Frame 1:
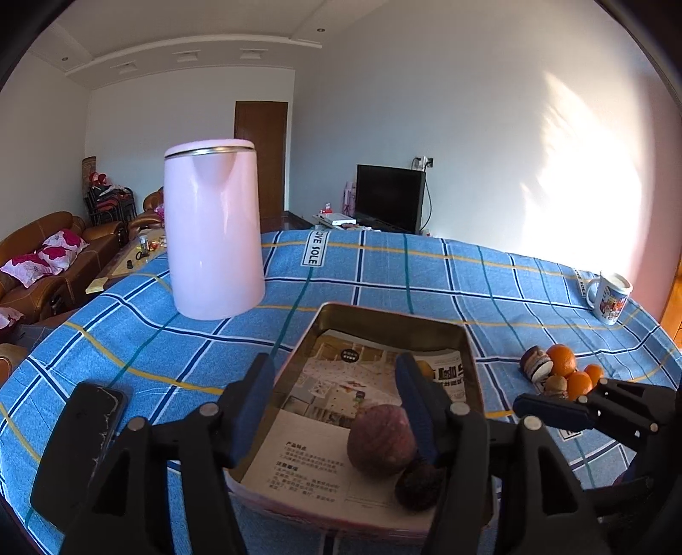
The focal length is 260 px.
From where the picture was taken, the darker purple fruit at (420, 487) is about 11.5 cm away.
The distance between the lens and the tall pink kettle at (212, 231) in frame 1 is 26.4 cm.
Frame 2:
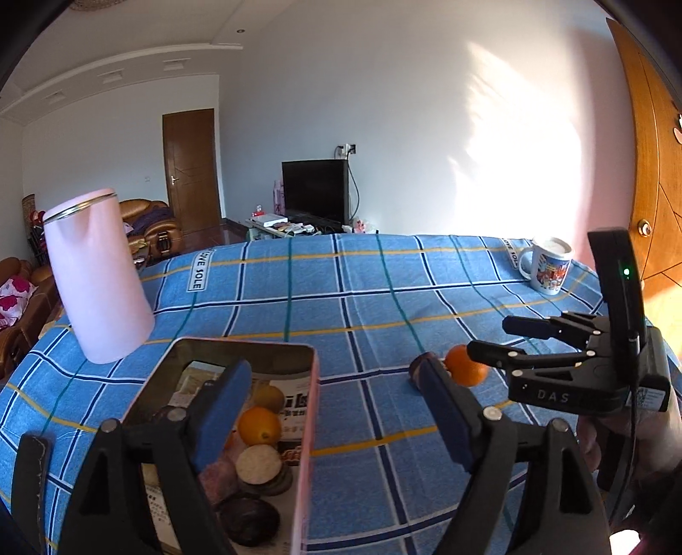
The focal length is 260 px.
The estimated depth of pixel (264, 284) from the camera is 39.2 cm.
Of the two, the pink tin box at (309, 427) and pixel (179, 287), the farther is pixel (179, 287).
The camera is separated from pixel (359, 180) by 164.2 cm.
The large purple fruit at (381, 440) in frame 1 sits 12.9 cm from the camera.
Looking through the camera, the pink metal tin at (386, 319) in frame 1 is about 25.9 cm away.
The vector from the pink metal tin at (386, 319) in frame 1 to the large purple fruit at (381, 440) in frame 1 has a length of 14.4 cm.
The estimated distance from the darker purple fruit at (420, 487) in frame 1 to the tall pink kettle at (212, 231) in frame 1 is 30.0 cm.
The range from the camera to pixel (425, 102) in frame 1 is 140.7 cm.
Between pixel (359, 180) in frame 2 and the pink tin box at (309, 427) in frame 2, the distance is 171.8 cm.
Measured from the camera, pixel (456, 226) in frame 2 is 122.3 cm away.
